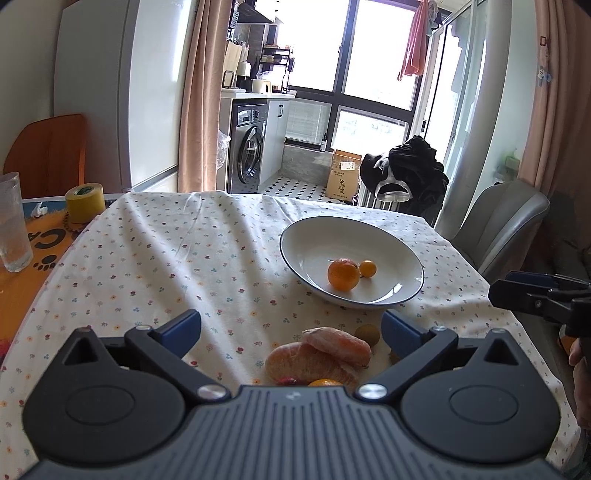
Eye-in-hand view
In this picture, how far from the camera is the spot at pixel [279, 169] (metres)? 2.838 m.
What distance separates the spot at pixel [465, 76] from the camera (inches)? 44.9 in.
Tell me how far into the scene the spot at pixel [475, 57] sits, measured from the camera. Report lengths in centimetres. 101.2 cm.
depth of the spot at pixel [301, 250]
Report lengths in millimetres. 393 mm.
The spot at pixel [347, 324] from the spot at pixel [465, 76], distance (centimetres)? 167.4 cm.
